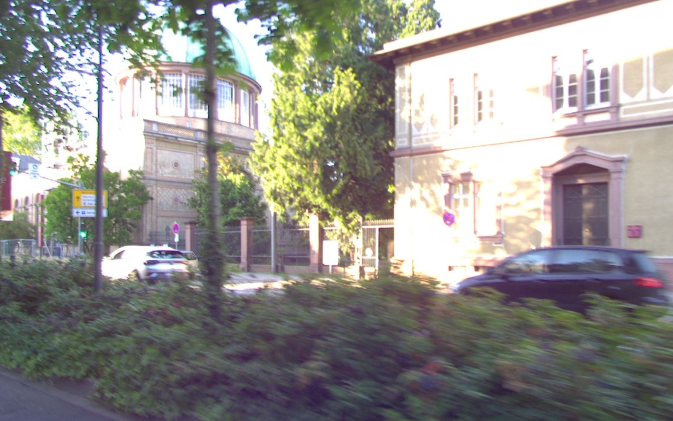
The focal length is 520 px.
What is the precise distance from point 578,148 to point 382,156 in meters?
9.60

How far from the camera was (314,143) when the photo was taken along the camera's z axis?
2146cm

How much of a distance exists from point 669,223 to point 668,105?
3858 millimetres

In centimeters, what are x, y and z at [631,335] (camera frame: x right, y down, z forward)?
(499, 206, 868)

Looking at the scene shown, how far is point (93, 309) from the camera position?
7.86 metres

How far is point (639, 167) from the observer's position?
18.1 metres

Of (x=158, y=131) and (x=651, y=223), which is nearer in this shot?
(x=651, y=223)

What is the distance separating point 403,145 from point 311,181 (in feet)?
15.2

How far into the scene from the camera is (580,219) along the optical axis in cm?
1989

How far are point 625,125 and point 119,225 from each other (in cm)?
3369

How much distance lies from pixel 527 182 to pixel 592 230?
294cm

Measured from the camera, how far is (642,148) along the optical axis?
1810cm

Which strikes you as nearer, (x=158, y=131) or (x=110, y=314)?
(x=110, y=314)

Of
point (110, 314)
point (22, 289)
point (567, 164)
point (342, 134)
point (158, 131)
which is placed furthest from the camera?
point (158, 131)

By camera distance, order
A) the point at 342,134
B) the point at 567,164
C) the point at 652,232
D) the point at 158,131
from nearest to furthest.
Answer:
the point at 652,232
the point at 567,164
the point at 342,134
the point at 158,131

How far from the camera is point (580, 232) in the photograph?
65.3 feet

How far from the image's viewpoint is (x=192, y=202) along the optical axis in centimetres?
3912

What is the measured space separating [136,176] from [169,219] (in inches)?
159

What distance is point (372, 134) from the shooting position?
25.2 m

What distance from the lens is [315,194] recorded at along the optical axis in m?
24.6

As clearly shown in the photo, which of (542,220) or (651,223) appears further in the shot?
(542,220)

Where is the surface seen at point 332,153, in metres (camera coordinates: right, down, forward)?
(-0.17, -2.38, 22.53)

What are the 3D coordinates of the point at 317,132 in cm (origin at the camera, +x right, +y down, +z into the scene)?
(-74, -306, 2142)
